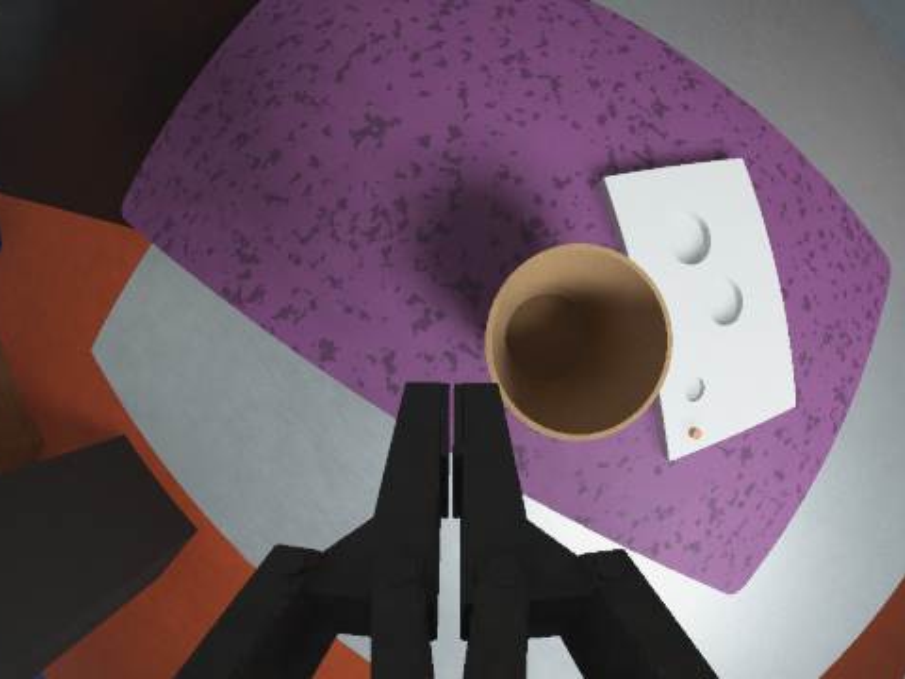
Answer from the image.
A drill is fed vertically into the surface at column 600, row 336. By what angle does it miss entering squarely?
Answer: roughly 81 degrees
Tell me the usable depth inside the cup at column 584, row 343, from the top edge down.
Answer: roughly 0.08m
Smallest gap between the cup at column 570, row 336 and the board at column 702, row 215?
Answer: roughly 0.03m
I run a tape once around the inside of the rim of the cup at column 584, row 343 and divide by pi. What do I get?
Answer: roughly 0.07m
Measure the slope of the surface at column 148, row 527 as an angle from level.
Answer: roughly 90 degrees
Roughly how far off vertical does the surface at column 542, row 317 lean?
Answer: roughly 90 degrees
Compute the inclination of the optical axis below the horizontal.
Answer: roughly 86 degrees
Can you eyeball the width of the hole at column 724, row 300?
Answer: roughly 0.03m
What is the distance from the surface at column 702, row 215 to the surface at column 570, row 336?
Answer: roughly 0.12m
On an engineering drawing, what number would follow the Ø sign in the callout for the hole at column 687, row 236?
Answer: roughly 0.04m
